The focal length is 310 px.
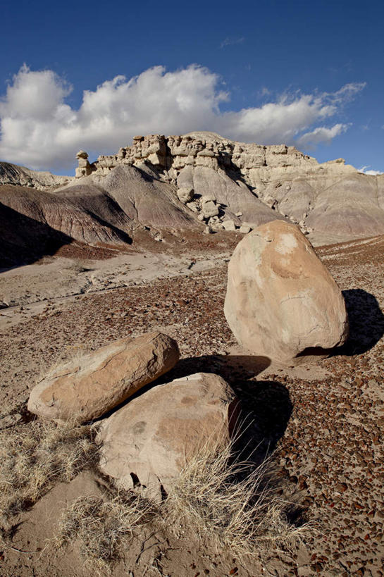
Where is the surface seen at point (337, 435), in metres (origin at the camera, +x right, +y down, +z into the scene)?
(2.08, 2.09, 4.42)

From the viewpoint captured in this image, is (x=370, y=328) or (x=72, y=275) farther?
(x=72, y=275)

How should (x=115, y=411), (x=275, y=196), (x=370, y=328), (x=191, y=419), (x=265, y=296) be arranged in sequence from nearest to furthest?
1. (x=191, y=419)
2. (x=115, y=411)
3. (x=265, y=296)
4. (x=370, y=328)
5. (x=275, y=196)

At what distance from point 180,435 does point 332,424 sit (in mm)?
2489

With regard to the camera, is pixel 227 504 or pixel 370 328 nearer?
pixel 227 504

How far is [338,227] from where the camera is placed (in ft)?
143

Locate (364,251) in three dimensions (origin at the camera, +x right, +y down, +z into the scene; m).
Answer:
(9.98, -2.12, 17.91)

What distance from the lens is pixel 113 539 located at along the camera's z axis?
2840 millimetres

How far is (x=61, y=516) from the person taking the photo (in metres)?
3.00

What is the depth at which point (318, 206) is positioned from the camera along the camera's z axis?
49.6m

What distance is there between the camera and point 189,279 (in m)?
15.0

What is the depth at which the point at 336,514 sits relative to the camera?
3260 mm

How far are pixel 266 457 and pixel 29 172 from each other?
276ft

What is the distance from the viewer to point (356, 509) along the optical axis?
330cm

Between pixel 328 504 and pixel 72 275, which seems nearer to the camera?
pixel 328 504

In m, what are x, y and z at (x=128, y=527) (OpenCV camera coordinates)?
(-0.60, 2.27, 2.94)

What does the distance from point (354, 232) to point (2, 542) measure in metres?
47.5

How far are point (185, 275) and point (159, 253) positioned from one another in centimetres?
935

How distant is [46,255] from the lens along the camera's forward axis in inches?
877

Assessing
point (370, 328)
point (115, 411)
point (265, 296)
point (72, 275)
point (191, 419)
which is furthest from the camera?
point (72, 275)

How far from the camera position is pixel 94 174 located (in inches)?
1676

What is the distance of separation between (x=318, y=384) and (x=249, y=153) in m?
58.8

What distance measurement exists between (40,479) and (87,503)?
0.65 meters
